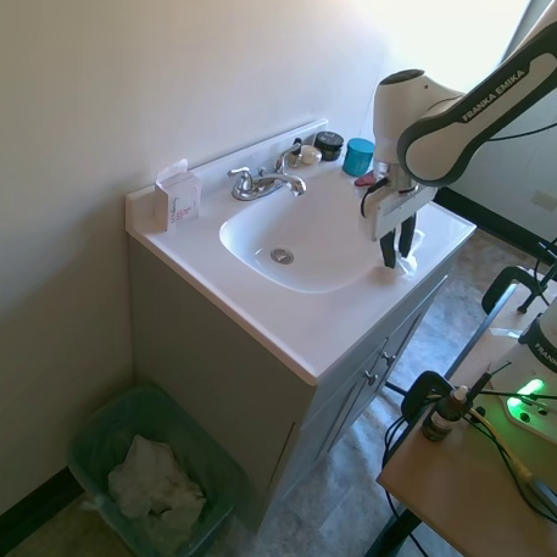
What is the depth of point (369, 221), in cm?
79.8
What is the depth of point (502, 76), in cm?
56.8
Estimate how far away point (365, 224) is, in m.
0.808
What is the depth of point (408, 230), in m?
0.900
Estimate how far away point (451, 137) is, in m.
0.624
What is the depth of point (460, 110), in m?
0.608
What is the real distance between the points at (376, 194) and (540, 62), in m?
0.303
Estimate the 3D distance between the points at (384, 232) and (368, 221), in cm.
4.9
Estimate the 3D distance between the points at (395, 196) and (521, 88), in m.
0.275
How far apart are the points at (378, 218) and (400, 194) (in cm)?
6.0
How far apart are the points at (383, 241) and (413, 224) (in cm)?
7.4
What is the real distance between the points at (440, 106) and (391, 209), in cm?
19.0
